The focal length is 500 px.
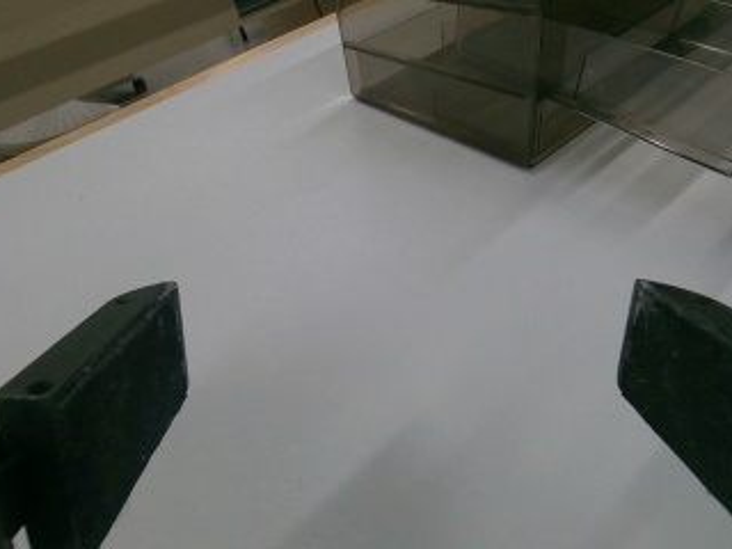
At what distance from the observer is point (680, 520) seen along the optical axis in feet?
0.412

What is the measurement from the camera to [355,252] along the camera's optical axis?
0.213 m

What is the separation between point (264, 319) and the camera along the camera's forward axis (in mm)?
194

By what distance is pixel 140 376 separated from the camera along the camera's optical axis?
0.076m

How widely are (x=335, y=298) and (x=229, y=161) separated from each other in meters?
0.134

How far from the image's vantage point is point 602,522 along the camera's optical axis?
128mm

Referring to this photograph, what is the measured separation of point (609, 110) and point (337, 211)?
0.394ft

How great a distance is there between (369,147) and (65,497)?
0.775ft

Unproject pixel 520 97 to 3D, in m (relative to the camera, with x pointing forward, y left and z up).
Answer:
(0.214, -0.066, 0.076)

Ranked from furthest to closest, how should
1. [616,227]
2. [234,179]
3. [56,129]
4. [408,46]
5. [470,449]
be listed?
[56,129] > [234,179] > [408,46] > [616,227] > [470,449]

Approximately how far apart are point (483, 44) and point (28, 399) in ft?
0.698

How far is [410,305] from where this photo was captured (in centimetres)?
18.8

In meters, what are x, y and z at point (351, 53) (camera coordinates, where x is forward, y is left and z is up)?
(0.287, 0.009, 0.128)

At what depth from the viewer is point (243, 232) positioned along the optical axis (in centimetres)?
23.6

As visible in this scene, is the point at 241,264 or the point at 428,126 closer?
the point at 241,264

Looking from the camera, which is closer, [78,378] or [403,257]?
[78,378]

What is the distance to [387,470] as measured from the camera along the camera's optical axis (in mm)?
145
